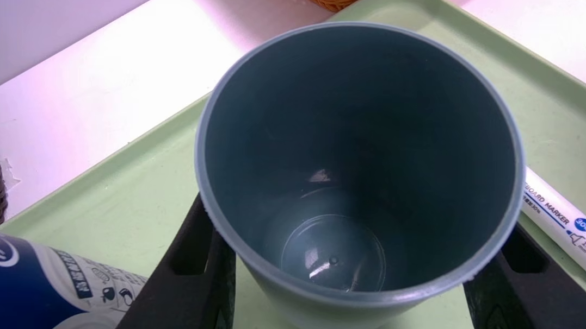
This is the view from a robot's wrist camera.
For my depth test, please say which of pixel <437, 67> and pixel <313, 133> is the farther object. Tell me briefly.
Pixel <313, 133> is further.
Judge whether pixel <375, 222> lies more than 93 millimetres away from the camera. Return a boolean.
True
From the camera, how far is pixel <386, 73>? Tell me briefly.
Pixel <386, 73> sits about 101 millimetres away.
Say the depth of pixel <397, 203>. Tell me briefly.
134 millimetres, roughly.
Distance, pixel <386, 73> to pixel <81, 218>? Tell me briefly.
Somewhere around 211 millimetres.
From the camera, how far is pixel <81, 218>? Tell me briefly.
Maybe 225 millimetres.
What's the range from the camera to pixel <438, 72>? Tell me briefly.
The camera is 91 millimetres from pixel <438, 72>.
